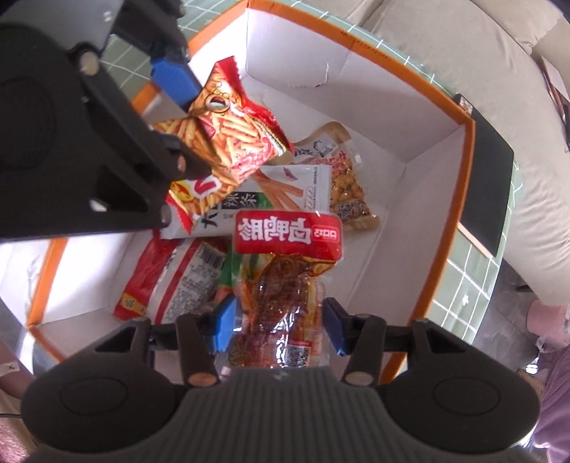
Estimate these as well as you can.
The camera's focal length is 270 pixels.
* **point (476, 97) depth value:** 0.326 metres
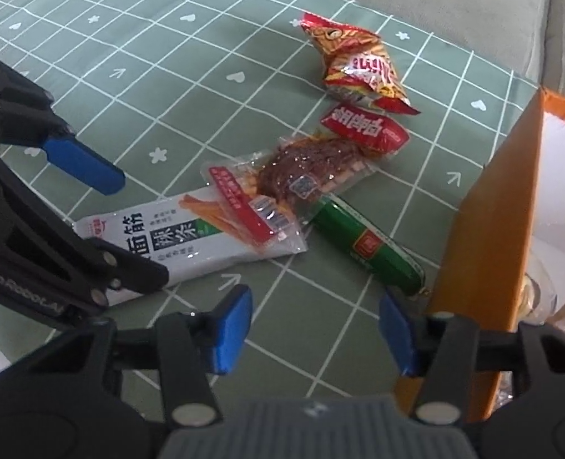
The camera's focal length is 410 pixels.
* **point (478, 135) depth value:** 0.309 metres
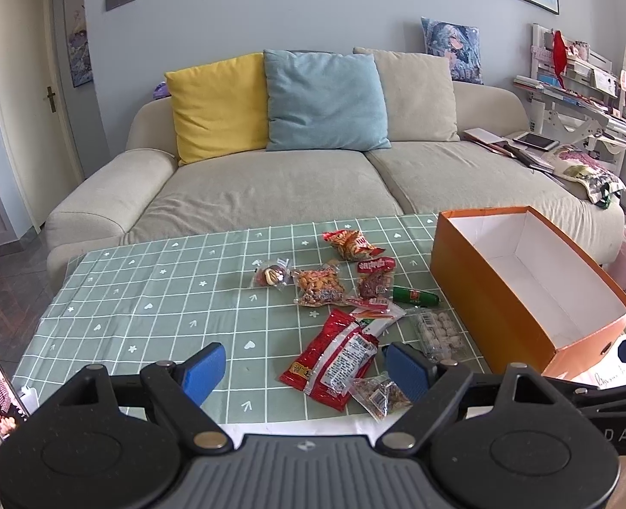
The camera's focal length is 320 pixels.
* **point (103, 114) depth value:** 1.277 metres
